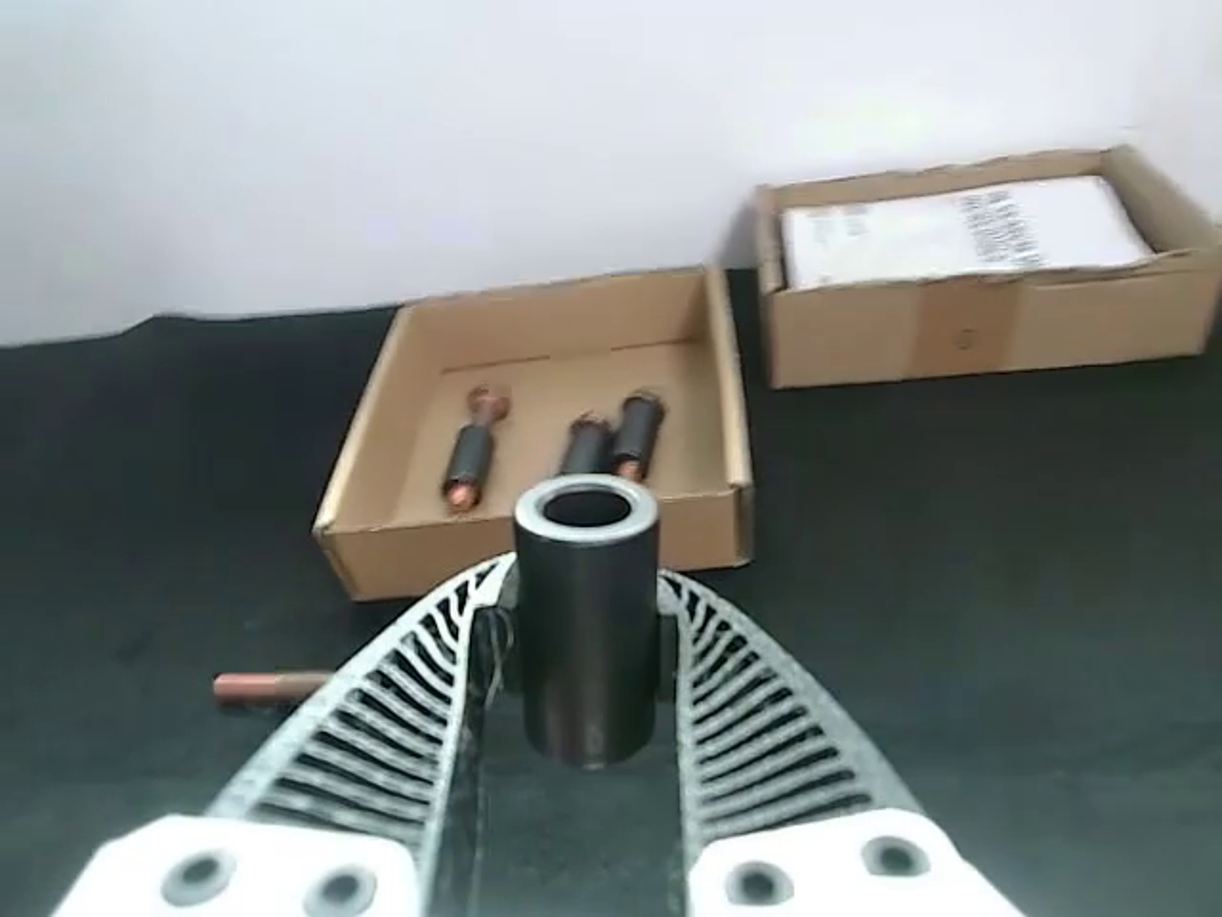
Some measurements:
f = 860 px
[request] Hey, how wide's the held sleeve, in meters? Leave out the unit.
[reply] 0.019
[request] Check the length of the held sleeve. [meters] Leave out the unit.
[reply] 0.041
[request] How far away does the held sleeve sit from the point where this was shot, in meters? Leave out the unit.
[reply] 0.115
